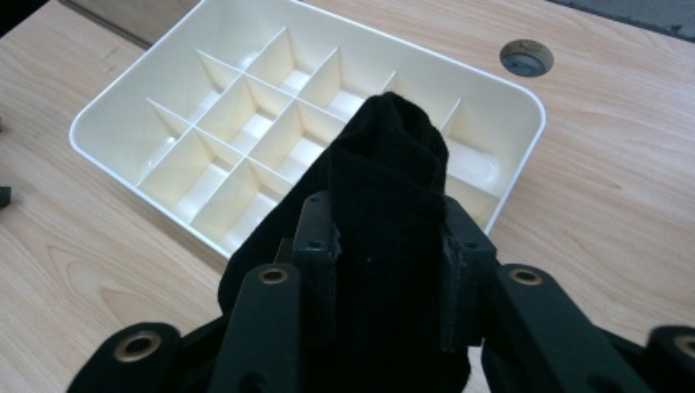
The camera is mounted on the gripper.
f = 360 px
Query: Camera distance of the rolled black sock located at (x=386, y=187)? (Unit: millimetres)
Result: ~82 millimetres
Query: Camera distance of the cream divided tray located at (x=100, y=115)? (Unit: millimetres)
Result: ~274 millimetres
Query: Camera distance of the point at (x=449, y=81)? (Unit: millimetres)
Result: ~267 millimetres
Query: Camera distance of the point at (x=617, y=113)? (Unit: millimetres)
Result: ~312 millimetres
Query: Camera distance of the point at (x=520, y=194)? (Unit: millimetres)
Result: ~289 millimetres
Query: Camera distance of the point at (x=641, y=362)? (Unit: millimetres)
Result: ~56 millimetres
